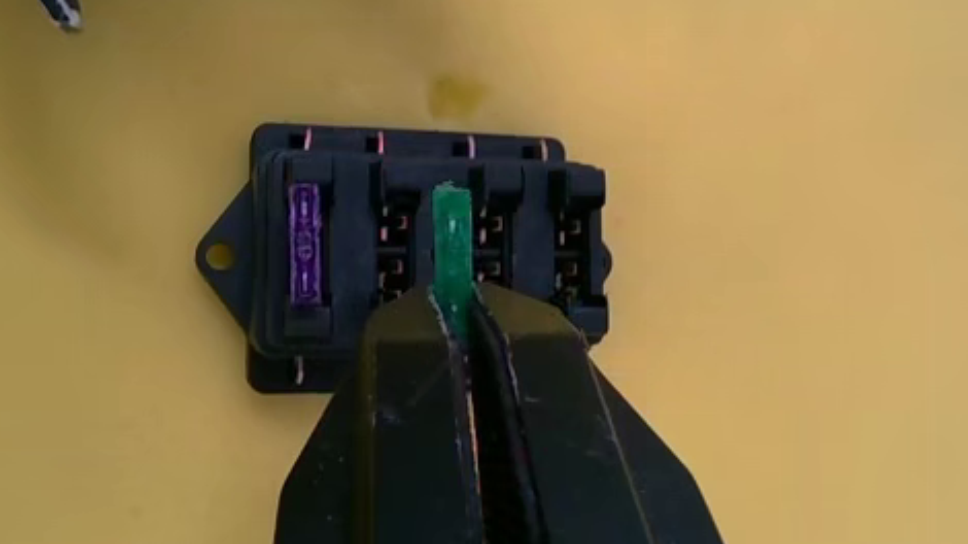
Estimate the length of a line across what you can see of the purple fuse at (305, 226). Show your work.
Physical span ~ 2.1 cm
Edge pixels: (305, 182), (305, 306)
Apparent span = 306 - 182 = 124 px
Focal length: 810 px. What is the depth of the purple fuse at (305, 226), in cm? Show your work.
Depth = focal length * physical span / apparent span = 810 * 2.1 / 124 = 13.7 cm
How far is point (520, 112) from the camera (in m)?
0.169
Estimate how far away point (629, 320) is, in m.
0.169
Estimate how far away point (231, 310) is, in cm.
14.6
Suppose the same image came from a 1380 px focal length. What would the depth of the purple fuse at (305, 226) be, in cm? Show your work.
Depth = focal length * physical span / apparent span = 1380 * 2.1 / 124 = 23.4 cm
